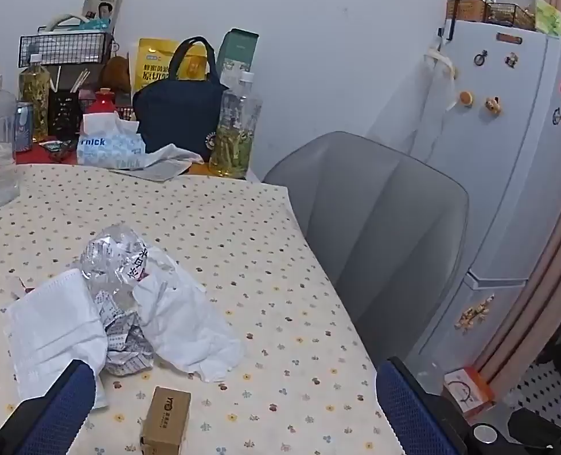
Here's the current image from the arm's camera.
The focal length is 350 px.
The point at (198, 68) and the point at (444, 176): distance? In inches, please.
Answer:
The point at (198, 68) and the point at (444, 176) are 25.8 inches apart.
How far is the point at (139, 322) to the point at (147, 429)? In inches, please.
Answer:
The distance from the point at (139, 322) to the point at (147, 429) is 3.3 inches.
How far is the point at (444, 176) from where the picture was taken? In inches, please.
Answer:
The z-distance from the camera to the point at (444, 176) is 27.2 inches.
